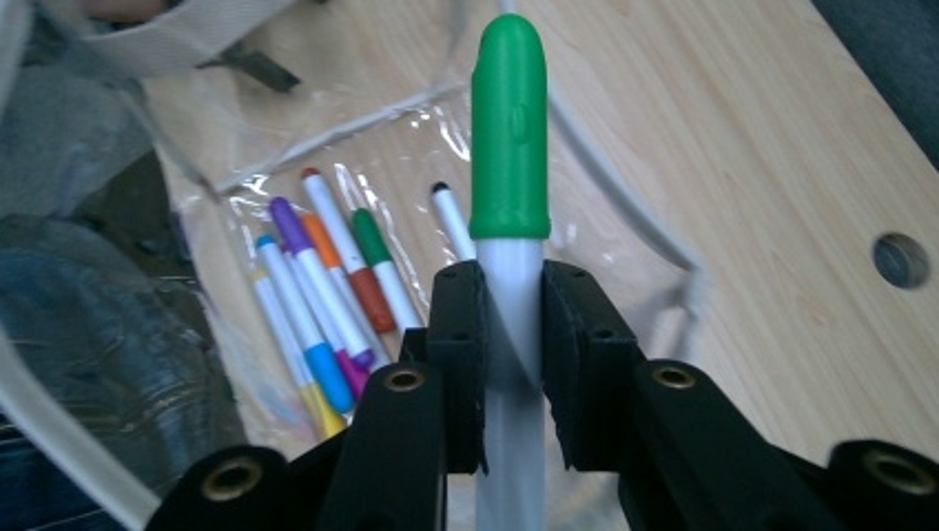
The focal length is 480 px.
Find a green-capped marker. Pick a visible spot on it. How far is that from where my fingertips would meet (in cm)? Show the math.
Where the fingertips would meet: pixel (506, 293), depth ≈ 11.2 cm
Green-capped marker: pixel (510, 74), depth ≈ 10.4 cm
Forward = object depth - fingertip depth = 10.4 - 11.2 = -0.8 cm
Right of the fingertips ≈ 0.0 cm
Down from the fingertips ≈ -4.8 cm
Straight-line distance = √(forward² + right² + down²) = √((-0.8)² + 0.0² + (-4.8)²) = 4.9 cm
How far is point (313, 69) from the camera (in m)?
0.398
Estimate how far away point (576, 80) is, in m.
0.416
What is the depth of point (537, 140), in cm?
10.6
